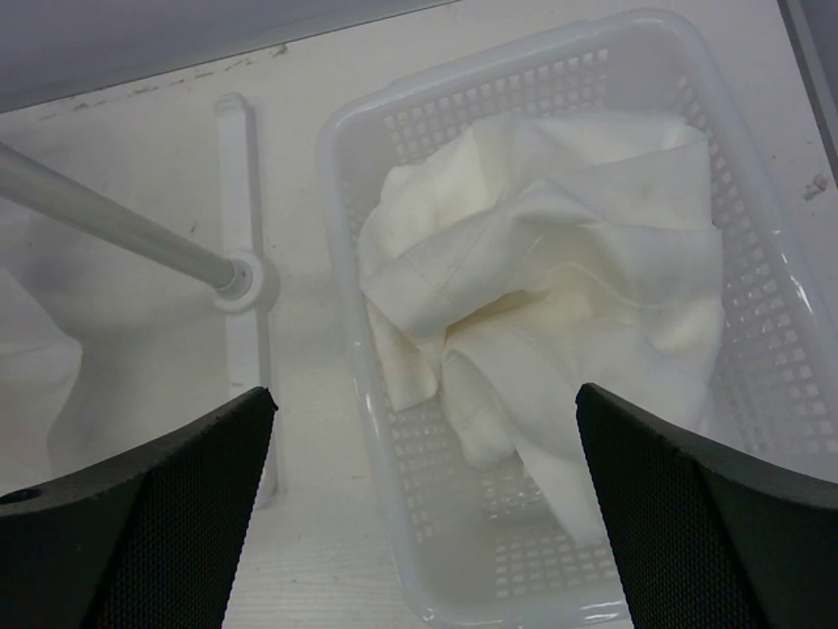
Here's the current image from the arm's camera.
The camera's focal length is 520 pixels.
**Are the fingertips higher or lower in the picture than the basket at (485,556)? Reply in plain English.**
The fingertips are higher in the picture.

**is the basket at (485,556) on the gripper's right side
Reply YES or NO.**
YES.

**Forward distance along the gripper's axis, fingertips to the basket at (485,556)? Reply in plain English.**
For the fingertips to be even with the basket at (485,556), the arm must advance 16mm.

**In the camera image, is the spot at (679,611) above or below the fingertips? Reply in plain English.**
In the camera image, the spot at (679,611) is below the fingertips.

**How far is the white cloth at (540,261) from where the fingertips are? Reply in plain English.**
The gap between the jaw tips and the white cloth at (540,261) is about 174mm.

